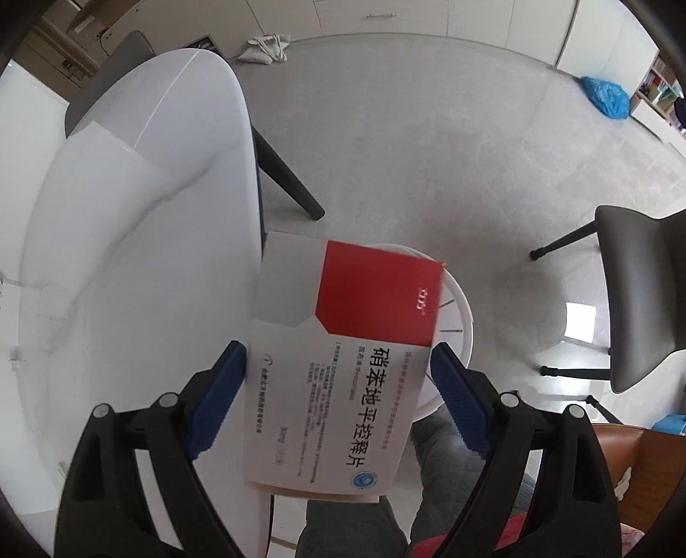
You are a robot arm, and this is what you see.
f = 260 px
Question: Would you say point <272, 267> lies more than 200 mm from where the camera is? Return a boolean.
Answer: false

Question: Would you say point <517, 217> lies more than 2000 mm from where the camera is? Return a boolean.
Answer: false

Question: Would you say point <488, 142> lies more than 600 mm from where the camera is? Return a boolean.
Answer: true

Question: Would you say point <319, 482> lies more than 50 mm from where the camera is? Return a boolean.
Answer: true

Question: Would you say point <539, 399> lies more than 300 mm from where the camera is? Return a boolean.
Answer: true

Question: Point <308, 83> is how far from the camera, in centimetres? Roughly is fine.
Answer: 110

